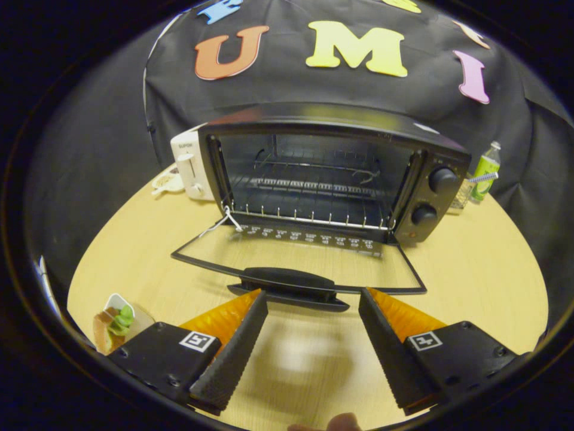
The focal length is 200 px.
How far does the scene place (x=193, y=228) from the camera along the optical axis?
1.091ft

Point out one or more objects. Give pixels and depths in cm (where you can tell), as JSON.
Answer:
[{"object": "green bottle", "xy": [486, 170]}, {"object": "food", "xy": [113, 326]}, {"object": "black toaster oven", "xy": [333, 173]}, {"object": "white toaster", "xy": [190, 167], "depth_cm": 32.9}]

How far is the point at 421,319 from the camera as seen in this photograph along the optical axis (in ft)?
0.252

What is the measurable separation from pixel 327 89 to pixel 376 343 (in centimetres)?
70.9

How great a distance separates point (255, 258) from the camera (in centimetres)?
26.9

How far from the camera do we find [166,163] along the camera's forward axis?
772 millimetres

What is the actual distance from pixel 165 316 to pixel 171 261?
10.8 centimetres

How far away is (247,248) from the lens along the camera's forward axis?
0.286 metres

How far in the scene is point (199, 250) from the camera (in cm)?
28.9

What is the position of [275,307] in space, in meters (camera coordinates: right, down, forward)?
(-0.017, 0.126, 0.211)

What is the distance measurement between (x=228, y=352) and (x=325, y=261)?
0.207m

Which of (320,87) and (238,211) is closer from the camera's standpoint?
(238,211)

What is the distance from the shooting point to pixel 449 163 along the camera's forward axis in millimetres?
153

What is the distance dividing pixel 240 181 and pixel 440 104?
28.51 inches

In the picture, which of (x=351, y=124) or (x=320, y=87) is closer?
(x=351, y=124)

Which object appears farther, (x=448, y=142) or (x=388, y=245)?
(x=388, y=245)

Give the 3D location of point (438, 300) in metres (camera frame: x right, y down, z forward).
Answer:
(0.199, 0.132, 0.179)

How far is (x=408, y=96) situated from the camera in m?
0.444
